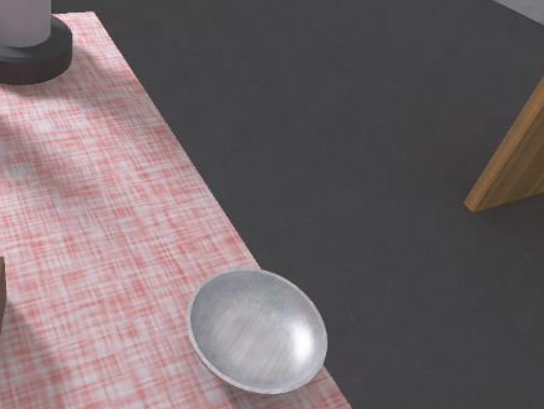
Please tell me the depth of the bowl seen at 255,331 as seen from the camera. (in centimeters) Approximately 44.7 cm.
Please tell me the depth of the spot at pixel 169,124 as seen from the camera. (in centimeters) Approximately 207.2 cm.
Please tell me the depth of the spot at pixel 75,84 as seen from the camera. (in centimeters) Approximately 61.3 cm.
